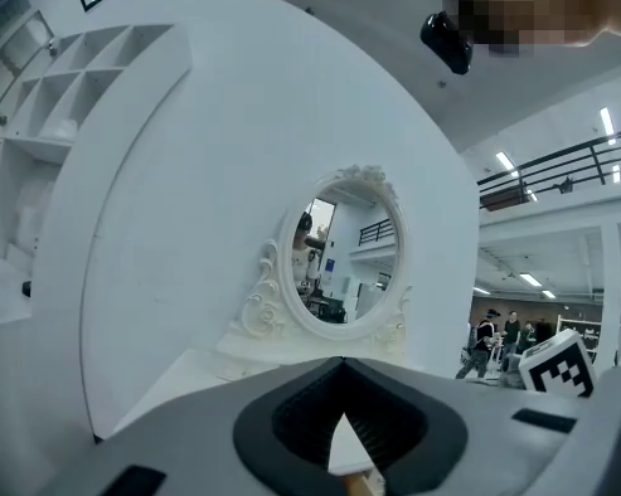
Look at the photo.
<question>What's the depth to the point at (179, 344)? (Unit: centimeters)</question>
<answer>roughly 56.5 centimeters</answer>
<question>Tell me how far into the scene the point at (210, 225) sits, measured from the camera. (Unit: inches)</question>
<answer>roughly 25.4 inches</answer>
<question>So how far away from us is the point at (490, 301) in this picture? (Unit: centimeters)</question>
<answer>roughly 375.2 centimeters</answer>
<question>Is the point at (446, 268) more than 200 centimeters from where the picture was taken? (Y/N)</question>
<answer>N</answer>
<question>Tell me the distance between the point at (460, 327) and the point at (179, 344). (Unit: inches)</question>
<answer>roughly 53.2 inches</answer>
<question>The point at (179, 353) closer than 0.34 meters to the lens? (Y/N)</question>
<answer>N</answer>
